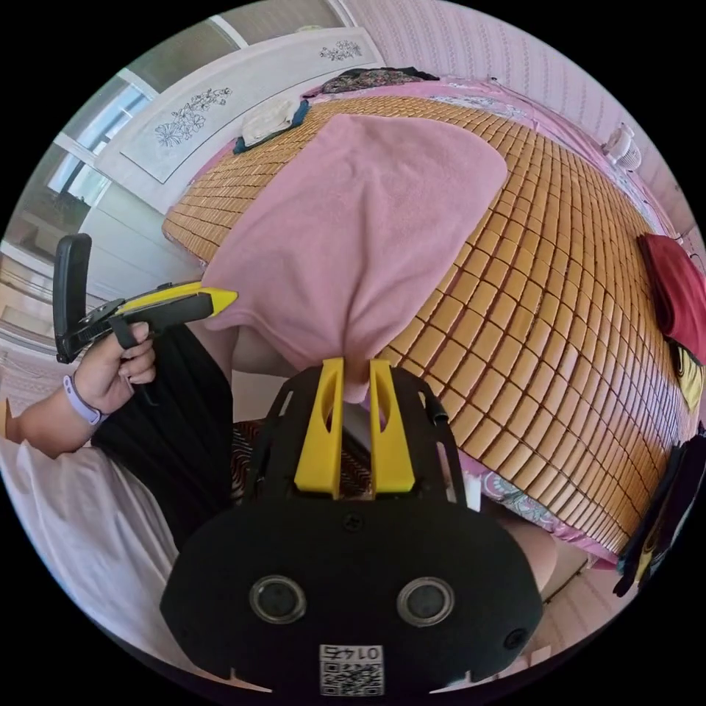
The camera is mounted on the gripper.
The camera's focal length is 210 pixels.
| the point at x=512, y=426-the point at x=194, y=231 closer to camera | The point at x=512, y=426 |
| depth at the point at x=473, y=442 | 162 mm |
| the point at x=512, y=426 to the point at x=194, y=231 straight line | 706 mm |
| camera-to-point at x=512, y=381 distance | 158 mm |
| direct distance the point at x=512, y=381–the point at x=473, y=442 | 68 mm |
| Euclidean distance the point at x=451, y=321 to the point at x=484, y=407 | 87 mm |
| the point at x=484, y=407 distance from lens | 163 mm |
